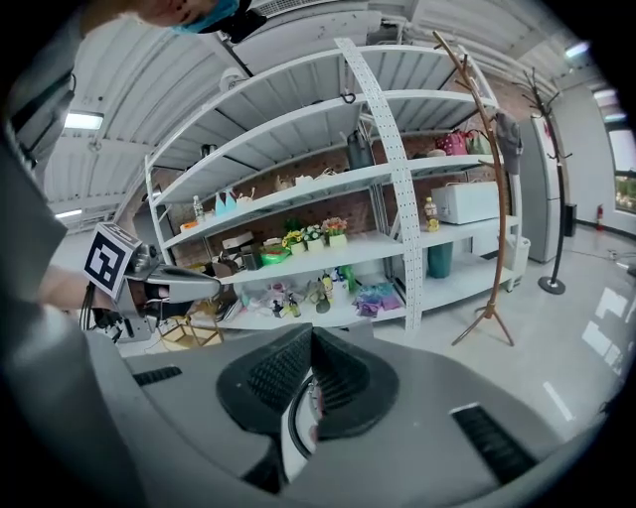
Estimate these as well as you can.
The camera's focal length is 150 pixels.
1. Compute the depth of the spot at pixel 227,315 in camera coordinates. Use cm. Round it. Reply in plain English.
The distance from the camera to the spot at pixel 227,315 is 119 centimeters.
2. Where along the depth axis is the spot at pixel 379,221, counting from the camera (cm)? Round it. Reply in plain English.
Relative to the camera, the spot at pixel 379,221 sits at a depth of 126 centimeters.
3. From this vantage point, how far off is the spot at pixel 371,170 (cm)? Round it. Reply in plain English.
The distance between the lens and the spot at pixel 371,170 is 66 centimeters.
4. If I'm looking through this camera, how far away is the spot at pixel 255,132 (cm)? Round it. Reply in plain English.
The spot at pixel 255,132 sits 68 centimeters from the camera.
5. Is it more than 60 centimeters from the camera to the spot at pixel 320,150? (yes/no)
yes
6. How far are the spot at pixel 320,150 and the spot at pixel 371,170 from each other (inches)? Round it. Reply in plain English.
Measured in 3D, the distance from the spot at pixel 320,150 to the spot at pixel 371,170 is 29 inches.
